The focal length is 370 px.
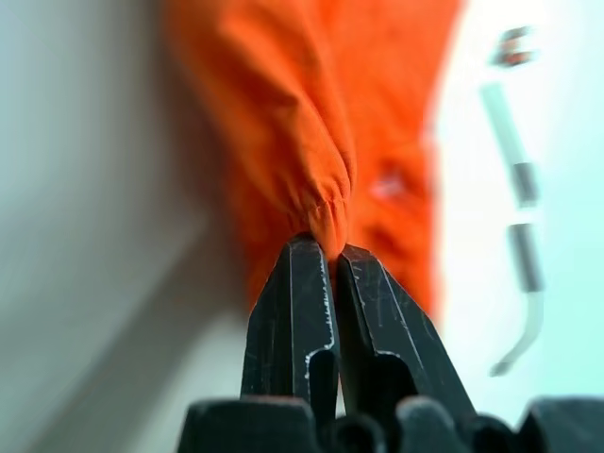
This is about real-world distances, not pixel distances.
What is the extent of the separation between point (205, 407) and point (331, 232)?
0.046 metres

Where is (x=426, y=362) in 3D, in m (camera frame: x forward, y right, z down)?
(0.059, 0.021, 0.022)

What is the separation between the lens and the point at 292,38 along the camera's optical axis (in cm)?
8.8

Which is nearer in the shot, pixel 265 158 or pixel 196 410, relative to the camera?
pixel 196 410

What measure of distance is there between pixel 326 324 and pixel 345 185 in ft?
0.126

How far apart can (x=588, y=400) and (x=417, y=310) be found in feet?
0.088

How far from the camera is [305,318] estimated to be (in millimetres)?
63

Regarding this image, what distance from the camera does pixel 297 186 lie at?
0.289ft

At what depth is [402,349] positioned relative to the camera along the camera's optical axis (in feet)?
0.197

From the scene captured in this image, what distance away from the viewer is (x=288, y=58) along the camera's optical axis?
8.8cm

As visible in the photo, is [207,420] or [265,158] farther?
[265,158]

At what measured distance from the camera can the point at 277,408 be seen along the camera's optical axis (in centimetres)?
5.0

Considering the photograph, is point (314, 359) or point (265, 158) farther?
point (265, 158)

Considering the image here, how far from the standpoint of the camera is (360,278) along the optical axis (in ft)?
0.239

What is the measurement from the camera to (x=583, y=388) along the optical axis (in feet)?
1.695

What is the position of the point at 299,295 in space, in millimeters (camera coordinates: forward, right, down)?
(67, 1, 13)

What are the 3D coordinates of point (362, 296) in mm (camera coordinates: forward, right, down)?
(69, 12, 13)

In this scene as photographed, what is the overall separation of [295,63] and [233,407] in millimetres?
75

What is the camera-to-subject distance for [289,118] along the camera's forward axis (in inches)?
3.42

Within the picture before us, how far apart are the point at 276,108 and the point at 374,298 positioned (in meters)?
0.049
